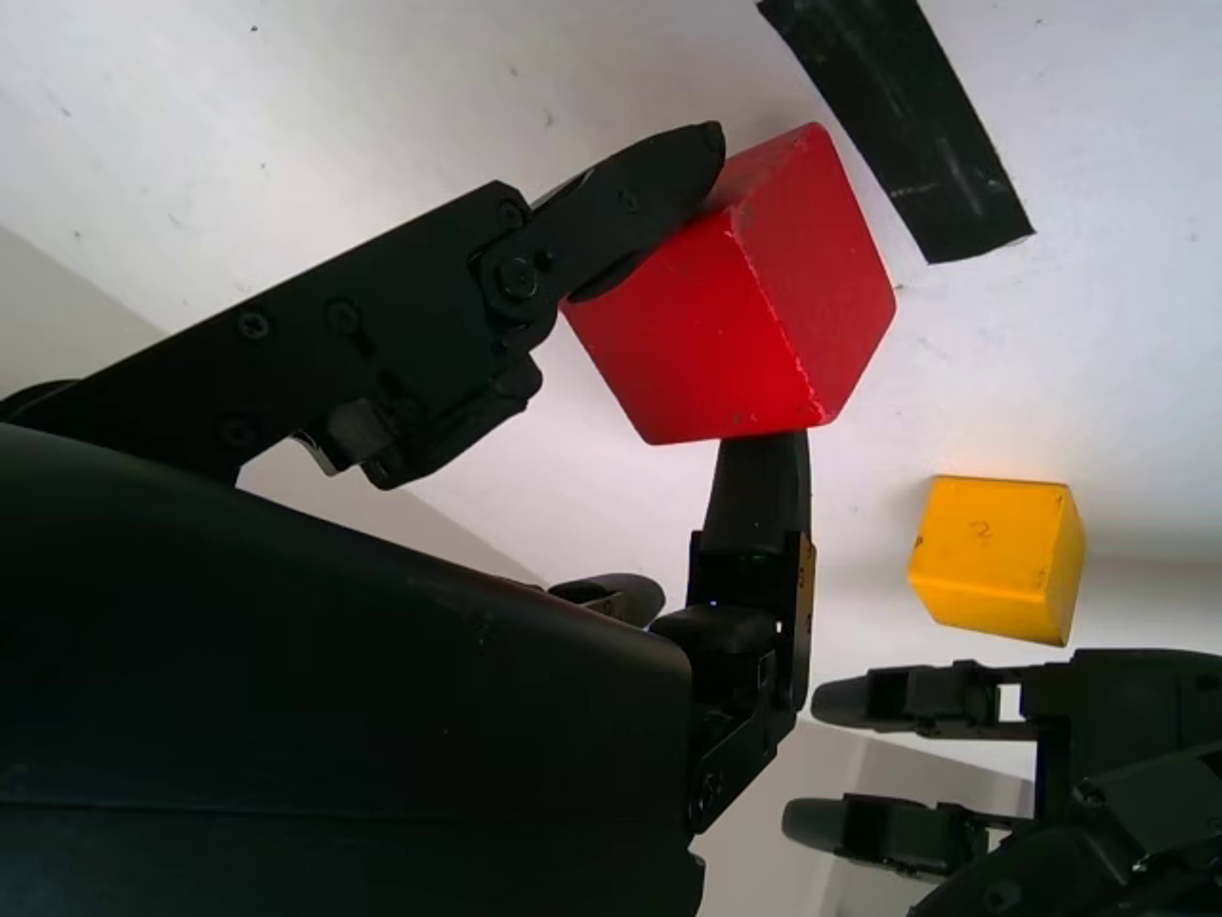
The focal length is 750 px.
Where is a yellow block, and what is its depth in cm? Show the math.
Position in the image: (995, 568)
Endpoints: (918, 538), (1079, 570)
Size in pixels = sqrt((1079 - 918)^2 + (570 - 538)^2) = 164 px
Real size ≈ 6.0 cm
Distance from the camera = focal length * real size / size in pixels = 750 * 6.0 / 164 = 27.4 cm
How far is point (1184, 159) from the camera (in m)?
0.157
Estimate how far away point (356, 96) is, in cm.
24.9
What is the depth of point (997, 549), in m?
0.270
